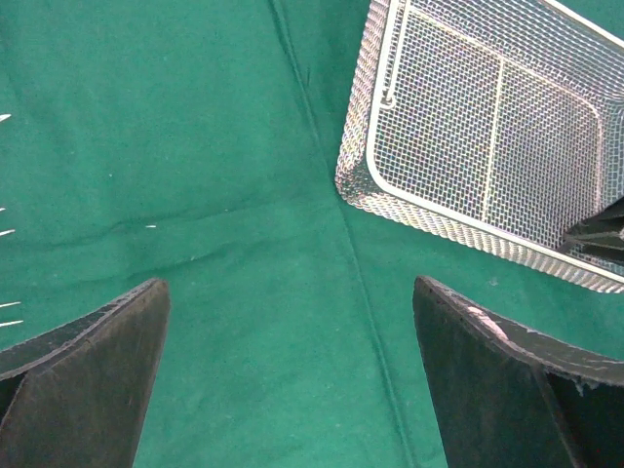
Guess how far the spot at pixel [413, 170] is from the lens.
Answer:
Looks like 15.6 in.
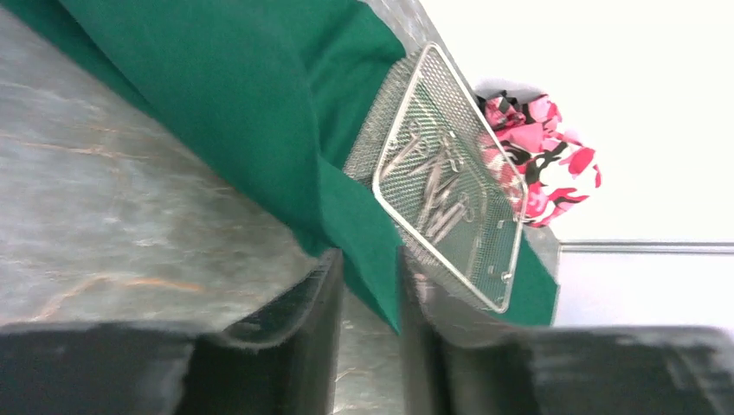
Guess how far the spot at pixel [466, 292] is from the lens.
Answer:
Looks like 21.4 in.
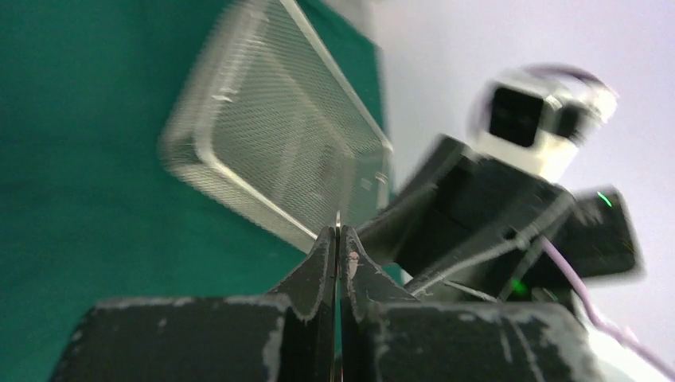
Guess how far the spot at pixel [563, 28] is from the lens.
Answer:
Looks like 25.8 in.
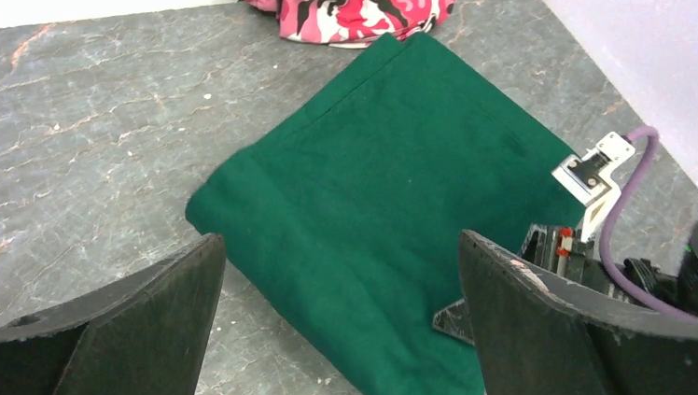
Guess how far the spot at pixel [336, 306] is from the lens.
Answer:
Looks like 13.3 in.
